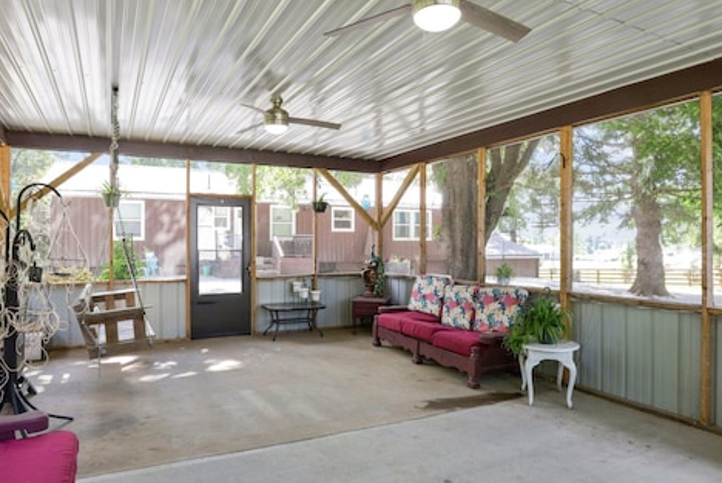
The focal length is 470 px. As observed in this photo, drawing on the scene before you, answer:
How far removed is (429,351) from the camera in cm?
549

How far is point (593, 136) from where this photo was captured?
16.1 ft

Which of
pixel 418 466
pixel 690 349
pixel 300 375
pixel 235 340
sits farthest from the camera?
pixel 235 340

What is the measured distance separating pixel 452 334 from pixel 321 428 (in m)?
2.12

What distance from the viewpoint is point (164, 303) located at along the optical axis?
22.1ft

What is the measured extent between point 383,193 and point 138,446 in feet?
19.9

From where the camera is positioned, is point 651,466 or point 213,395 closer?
point 651,466

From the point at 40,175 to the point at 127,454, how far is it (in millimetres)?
4959

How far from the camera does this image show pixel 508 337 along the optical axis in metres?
4.81

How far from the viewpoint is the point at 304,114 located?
5437mm

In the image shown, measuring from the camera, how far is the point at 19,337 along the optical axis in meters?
3.86

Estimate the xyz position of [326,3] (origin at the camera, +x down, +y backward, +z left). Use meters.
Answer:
(-1.48, -2.92, 0.22)

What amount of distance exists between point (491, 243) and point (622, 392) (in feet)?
7.40

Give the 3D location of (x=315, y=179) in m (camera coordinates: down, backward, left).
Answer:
(-1.05, -7.99, 0.80)

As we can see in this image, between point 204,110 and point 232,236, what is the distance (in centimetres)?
257

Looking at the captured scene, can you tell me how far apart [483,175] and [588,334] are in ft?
7.60

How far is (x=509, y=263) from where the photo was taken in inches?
231

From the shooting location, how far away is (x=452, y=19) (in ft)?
7.74

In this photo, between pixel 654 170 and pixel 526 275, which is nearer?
pixel 654 170

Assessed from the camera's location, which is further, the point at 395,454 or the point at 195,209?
the point at 195,209

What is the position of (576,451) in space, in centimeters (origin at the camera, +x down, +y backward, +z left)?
(148, -336, -151)

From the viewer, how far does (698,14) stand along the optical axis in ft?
10.2

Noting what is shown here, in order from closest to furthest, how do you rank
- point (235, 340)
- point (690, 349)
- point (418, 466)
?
point (418, 466) → point (690, 349) → point (235, 340)
